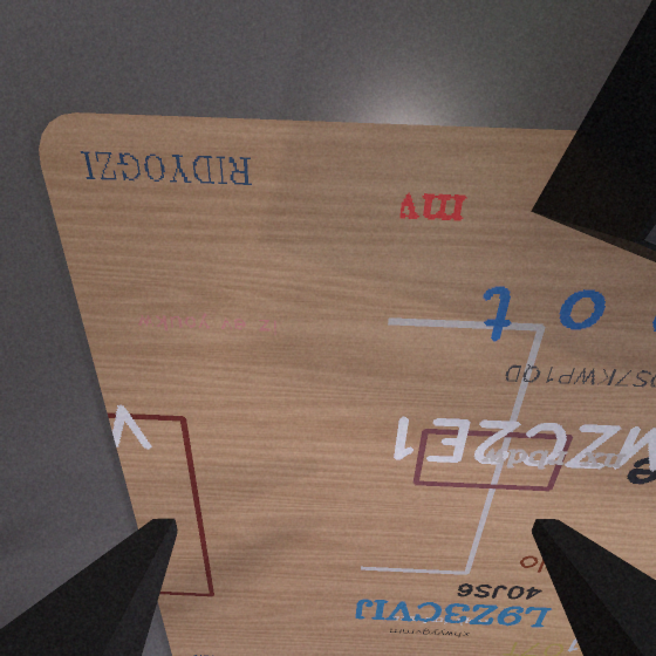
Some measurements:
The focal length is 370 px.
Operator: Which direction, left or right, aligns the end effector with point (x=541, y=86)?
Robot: Right.
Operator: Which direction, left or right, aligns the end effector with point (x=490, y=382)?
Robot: Right.
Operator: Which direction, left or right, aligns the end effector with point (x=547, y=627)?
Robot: Right.
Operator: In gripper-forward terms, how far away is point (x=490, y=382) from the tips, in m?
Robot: ~0.033 m.
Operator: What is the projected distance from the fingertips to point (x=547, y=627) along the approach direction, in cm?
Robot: ~3.0 cm.
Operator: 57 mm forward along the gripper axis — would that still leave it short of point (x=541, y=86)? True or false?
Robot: False.
